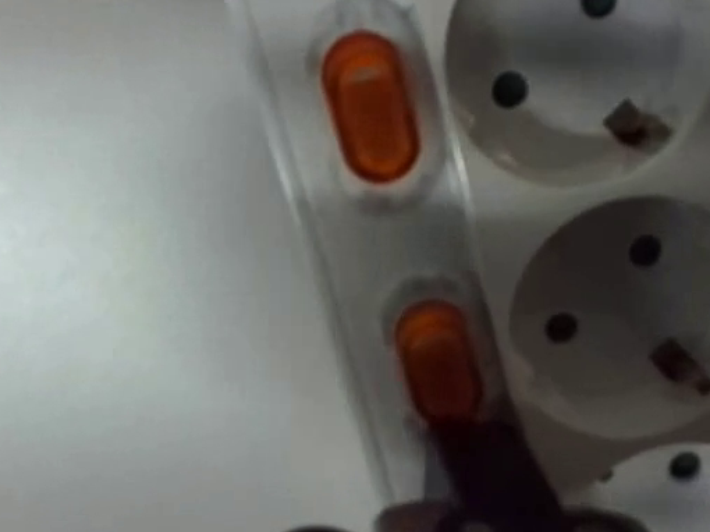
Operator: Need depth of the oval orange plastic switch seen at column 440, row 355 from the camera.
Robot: It's about 16 cm away.
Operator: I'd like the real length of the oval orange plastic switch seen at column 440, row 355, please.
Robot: close to 2 cm
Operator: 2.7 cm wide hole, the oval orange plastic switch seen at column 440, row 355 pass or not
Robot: Yes
